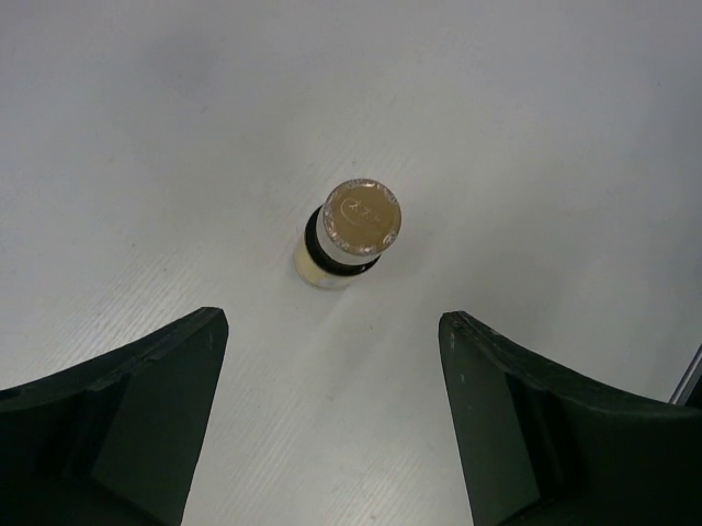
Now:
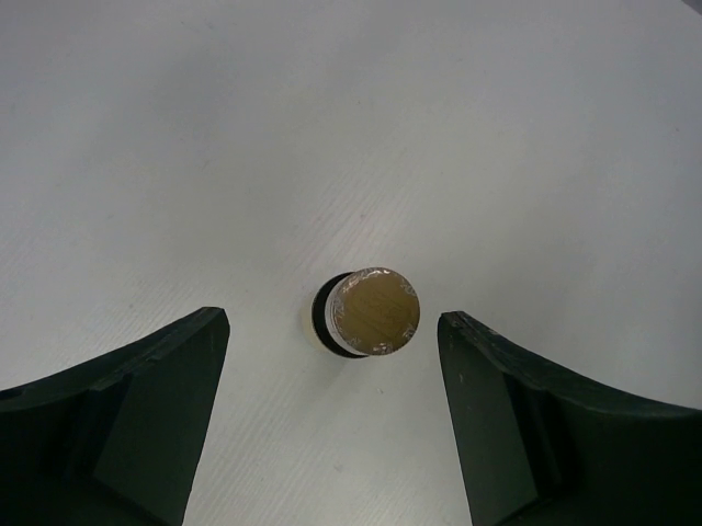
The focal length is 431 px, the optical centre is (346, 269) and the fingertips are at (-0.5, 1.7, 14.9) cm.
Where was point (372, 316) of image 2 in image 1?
[358, 221]
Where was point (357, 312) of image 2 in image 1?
[344, 218]
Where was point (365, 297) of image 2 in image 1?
[352, 204]
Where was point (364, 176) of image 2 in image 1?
[356, 125]
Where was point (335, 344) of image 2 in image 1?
[326, 259]
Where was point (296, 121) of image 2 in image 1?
[289, 71]
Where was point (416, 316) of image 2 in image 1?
[397, 223]
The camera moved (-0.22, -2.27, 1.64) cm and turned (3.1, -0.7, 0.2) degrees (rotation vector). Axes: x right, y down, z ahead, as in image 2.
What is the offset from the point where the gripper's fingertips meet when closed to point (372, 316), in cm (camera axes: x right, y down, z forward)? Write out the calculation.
Same point in image 1: (358, 221)
Lens distortion: small
Corrected for the turn = (358, 221) rotated by (-3.1, 0.7, -0.2) degrees = (363, 244)
Shift in y = 244 - 316 = -72 px
Pixels from centre = 244 - 269 = -25 px
Depth = (focal length * move down - pixels from centre * move ahead) / shift = (431 * (-2.27) - (-25) * 1.64) / (-72) = (-978.37 - (-41)) / (-72) = -937.37 / (-72) = 13.0 cm
Right of the camera = (x - centre x) * depth / focal length = (372 - 346) * 13.0 / 431 = 0.8 cm
Down from the camera = (y - centre y) * depth / focal length = (316 - 269) * 13.0 / 431 = 1.4 cm
Offset = (right, down, depth) - fingertips = (0.8, 1.4, 13.0) - (-0.5, 1.7, 14.9) = (1.3, -0.3, -1.9) cm
Would the fingertips close on that exact spot? maybe
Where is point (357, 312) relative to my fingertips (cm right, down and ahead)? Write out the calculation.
Same point in image 1: (344, 218)
Lens distortion: small
Corrected for the turn = (344, 218) rotated by (-3.1, 0.7, -0.2) degrees = (349, 242)
Shift in y = 242 - 312 = -70 px
Pixels from centre = 242 - 269 = -27 px
Depth = (focal length * move down - pixels from centre * move ahead) / shift = (431 * (-2.27) - (-27) * 1.64) / (-70) = (-978.37 - (-44.28)) / (-70) = -934.09 / (-70) = 13.3 cm
Right of the camera = (x - centre x) * depth / focal length = (357 - 346) * 13.3 / 431 = 0.3 cm
Down from the camera = (y - centre y) * depth / focal length = (312 - 269) * 13.3 / 431 = 1.3 cm
Offset = (right, down, depth) - fingertips = (0.3, 1.3, 13.3) - (-0.5, 1.7, 14.9) = (0.8, -0.4, -1.6) cm
Would the fingertips close on that exact spot? maybe
